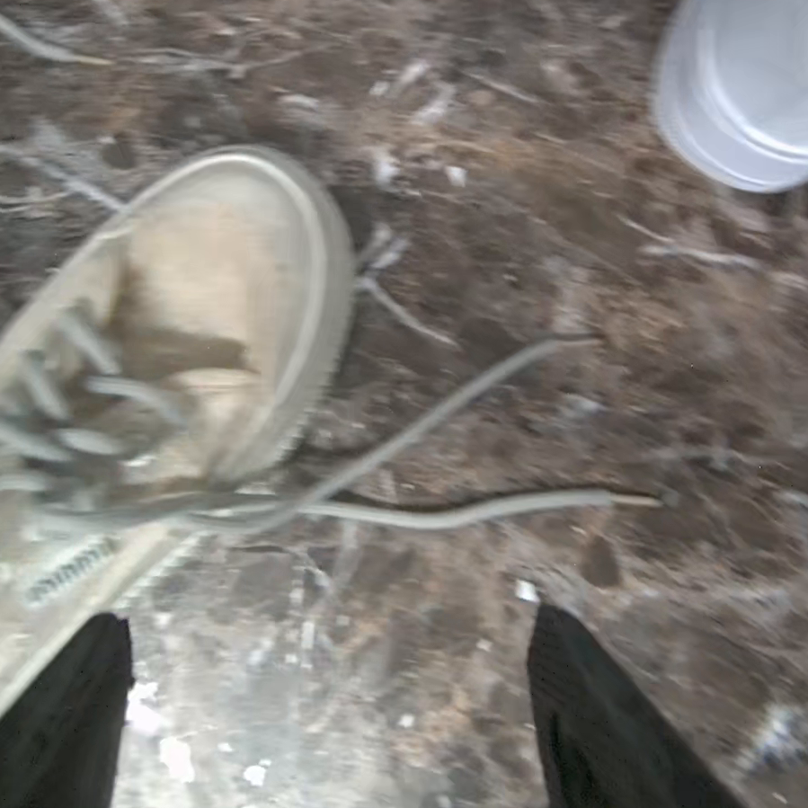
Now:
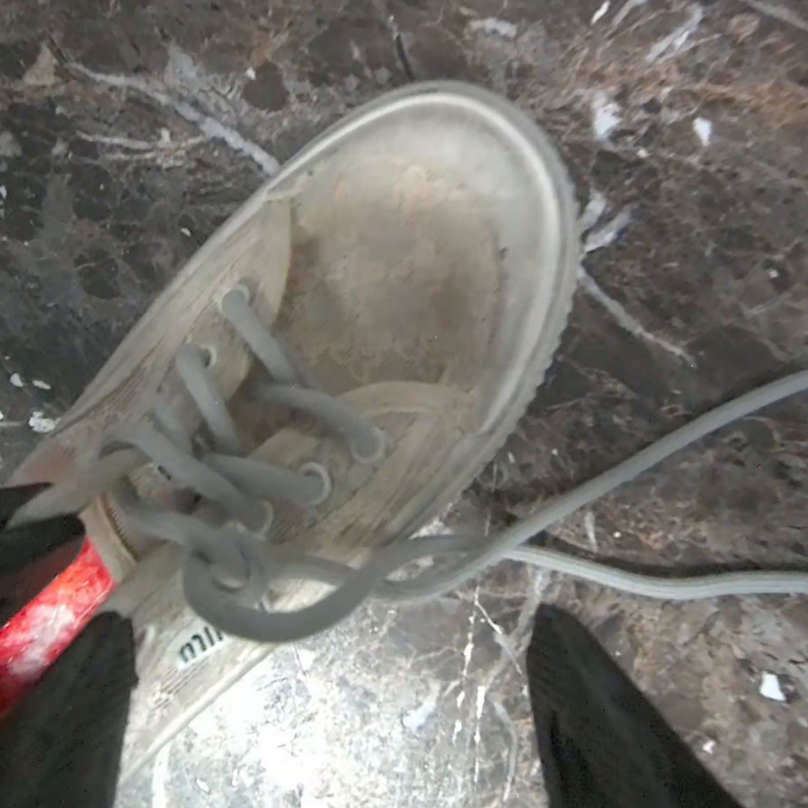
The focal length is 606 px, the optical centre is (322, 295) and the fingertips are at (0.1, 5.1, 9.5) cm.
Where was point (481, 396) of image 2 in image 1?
[271, 376]
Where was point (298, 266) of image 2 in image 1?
[129, 289]
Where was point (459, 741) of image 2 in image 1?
[293, 670]
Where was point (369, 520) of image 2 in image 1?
[188, 474]
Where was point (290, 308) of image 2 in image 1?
[121, 321]
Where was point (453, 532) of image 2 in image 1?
[280, 498]
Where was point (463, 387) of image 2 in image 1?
[256, 370]
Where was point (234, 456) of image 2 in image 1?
[68, 428]
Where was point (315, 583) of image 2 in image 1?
[144, 521]
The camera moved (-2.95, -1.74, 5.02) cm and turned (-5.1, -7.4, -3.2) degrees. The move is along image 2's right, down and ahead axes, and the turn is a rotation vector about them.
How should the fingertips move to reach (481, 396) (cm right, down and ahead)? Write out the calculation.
In image 1: (271, 376)
Lens distortion: small
Corrected for the turn = (271, 376) rotated by (5.1, 7.4, 3.2) degrees = (347, 321)
Parallax in x = 347 - 481 = -134 px
Pixels from centre = 347 - 322 = 25 px
Depth = (focal length · move right - pixels from centre · move ahead) / parallax = (606 · (-2.95) - 25 · 5.02) / (-134) = (-1787.7 - 125.5) / (-134) = -1913.2 / (-134) = 14.3 cm
Right of the camera ≈ 3.7 cm
Down from the camera ≈ 2.2 cm
Offset = (right, down, depth) - fingertips = (3.7, 2.2, 14.3) - (0.1, 5.1, 9.5) = (3.6, -2.9, 4.8) cm
Between the fingers? no
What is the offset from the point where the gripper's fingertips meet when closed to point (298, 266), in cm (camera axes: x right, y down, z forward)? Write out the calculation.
In image 1: (129, 289)
Lens distortion: small
Corrected for the turn = (129, 289) rotated by (5.1, 7.4, 3.2) degrees = (214, 228)
Parallax in x = 214 - 298 = -84 px
Pixels from centre = 214 - 322 = -108 px
Depth = (focal length · move right - pixels from centre · move ahead) / parallax = (606 · (-2.95) - (-108) · 5.02) / (-84) = (-1787.7 - (-542.16)) / (-84) = -1245.54 / (-84) = 14.8 cm
Right of the camera = (x - centre x) · depth / focal length = (298 - 322) · 14.8 / 606 = -0.6 cm
Down from the camera = (y - centre y) · depth / focal length = (266 - 295) · 14.8 / 606 = -0.7 cm
Offset = (right, down, depth) - fingertips = (-0.6, -0.7, 14.8) - (0.1, 5.1, 9.5) = (-0.7, -5.8, 5.3) cm
Between the fingers? no
